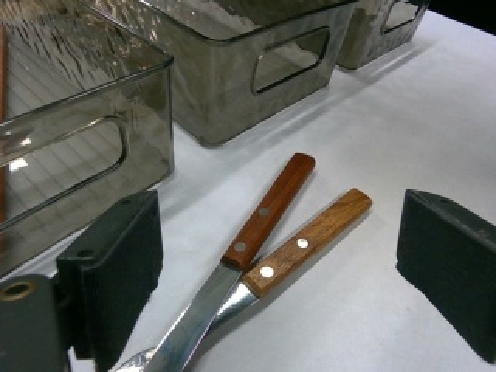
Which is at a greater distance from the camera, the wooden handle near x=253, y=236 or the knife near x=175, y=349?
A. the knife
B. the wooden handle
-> B
